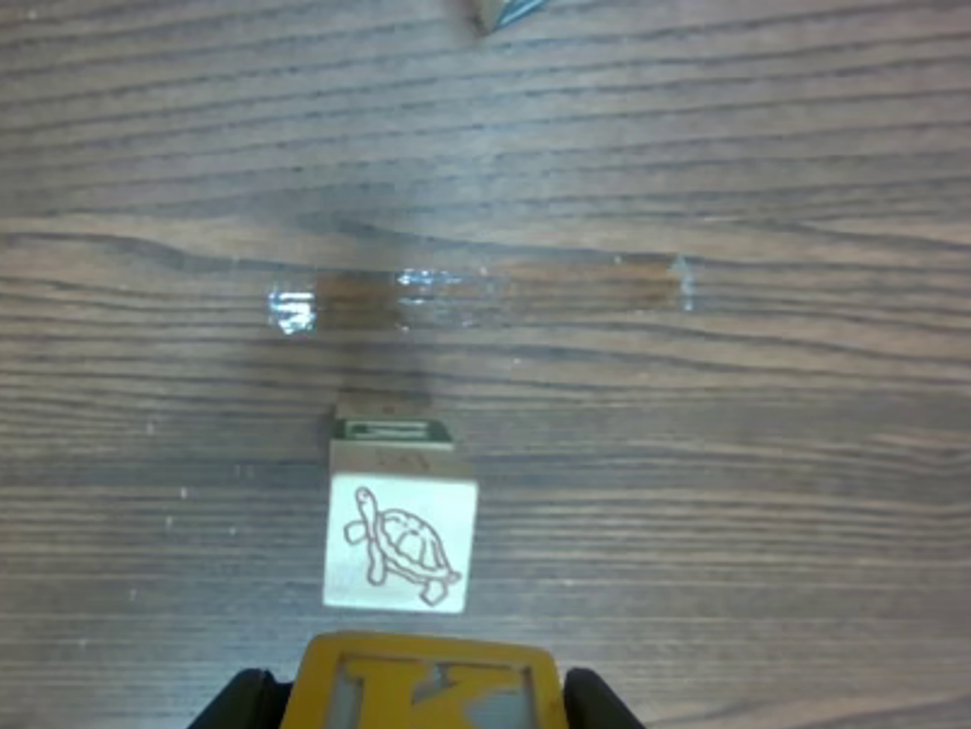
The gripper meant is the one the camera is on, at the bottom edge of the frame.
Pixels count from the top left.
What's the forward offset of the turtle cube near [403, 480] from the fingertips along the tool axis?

6.9 cm.

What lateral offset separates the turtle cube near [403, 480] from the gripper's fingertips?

0.2 cm to the right.

